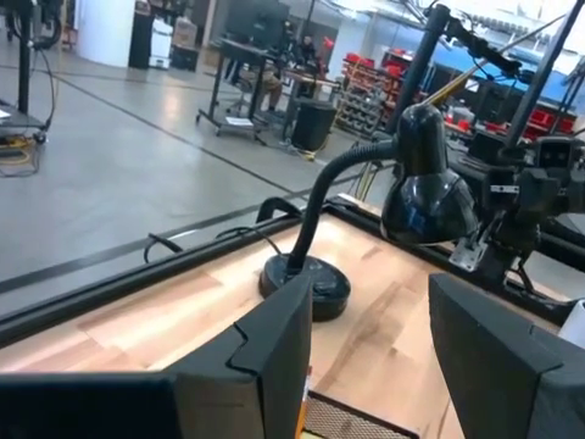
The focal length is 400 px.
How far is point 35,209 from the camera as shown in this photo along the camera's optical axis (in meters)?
2.29

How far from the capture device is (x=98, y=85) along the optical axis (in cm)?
475.0

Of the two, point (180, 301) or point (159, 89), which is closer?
point (180, 301)

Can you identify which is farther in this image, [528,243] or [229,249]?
[528,243]

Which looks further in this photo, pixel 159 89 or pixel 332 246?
pixel 159 89

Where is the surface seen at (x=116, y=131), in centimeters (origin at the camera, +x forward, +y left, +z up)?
(364.9, 153.4, 77.7)

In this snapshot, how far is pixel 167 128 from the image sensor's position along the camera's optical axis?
402.6 centimetres

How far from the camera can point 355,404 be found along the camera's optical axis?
1.311 feet

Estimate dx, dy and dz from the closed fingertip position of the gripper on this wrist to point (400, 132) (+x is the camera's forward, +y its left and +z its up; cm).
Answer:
(35.2, -10.7, 12.4)

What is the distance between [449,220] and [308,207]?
18.7 cm

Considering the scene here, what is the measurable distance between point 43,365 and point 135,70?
624.5 cm

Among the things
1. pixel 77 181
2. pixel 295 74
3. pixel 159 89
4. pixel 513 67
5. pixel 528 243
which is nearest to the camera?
pixel 528 243

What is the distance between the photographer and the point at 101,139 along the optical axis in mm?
3393

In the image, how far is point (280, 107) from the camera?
16.592 ft

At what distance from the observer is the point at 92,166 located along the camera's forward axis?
2.92 m

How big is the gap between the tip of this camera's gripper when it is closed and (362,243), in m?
0.67

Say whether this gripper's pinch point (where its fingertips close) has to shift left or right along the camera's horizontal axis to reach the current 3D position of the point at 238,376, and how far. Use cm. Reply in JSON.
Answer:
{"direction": "left", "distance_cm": 3.0}

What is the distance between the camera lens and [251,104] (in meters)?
4.49

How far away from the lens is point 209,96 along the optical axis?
5.56 metres

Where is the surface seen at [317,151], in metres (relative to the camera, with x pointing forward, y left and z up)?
(4.495, -0.297, 0.768)

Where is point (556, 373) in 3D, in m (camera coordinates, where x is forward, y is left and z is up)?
(0.053, -0.038, -0.023)

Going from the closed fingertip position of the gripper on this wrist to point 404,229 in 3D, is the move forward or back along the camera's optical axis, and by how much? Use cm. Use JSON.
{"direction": "forward", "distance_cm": 37.0}

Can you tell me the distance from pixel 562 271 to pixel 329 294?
79.0 centimetres

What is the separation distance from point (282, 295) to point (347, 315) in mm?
470

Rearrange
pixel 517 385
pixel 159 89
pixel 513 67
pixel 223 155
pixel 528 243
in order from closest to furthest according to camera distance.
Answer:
pixel 517 385, pixel 528 243, pixel 513 67, pixel 223 155, pixel 159 89

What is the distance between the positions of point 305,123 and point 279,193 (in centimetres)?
140.9

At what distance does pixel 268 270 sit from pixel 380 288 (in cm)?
19.6
